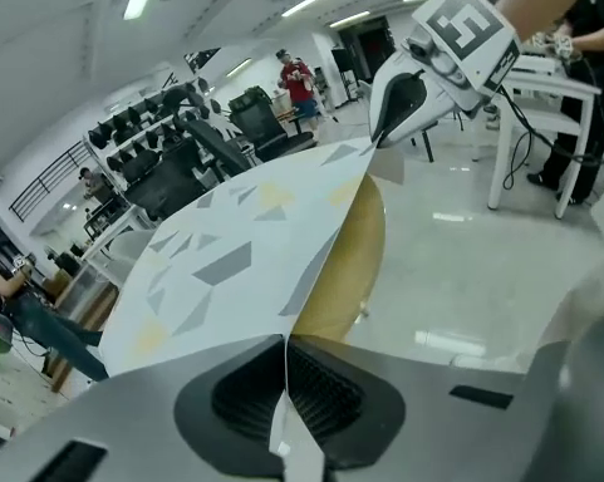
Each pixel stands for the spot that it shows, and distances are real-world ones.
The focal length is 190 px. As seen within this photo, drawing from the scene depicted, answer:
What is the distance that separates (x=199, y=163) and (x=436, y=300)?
2521 mm

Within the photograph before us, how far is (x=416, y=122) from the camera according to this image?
0.553ft

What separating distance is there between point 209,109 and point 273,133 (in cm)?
147.3

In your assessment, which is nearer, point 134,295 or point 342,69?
point 134,295

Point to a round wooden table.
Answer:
[345,259]

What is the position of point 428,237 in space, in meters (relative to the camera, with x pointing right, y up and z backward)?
(0.709, 0.018, -0.961)

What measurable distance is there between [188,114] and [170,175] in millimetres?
1591

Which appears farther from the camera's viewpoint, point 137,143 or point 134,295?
point 137,143

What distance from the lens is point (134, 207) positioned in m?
1.161

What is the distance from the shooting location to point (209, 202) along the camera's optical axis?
46.9 cm

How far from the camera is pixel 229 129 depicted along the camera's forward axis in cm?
272.6

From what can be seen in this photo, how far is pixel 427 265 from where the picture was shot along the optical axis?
0.859 m

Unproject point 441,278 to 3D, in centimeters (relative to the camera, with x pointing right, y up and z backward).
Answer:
(66.0, -17.4, -78.6)

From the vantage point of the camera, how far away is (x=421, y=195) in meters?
1.219

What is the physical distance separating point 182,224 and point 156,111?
2.632 meters

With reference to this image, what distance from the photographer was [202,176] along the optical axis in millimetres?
1392

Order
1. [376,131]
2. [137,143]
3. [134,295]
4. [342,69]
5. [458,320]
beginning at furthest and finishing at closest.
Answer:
[342,69]
[137,143]
[458,320]
[134,295]
[376,131]

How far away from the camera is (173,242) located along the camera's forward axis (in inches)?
14.45
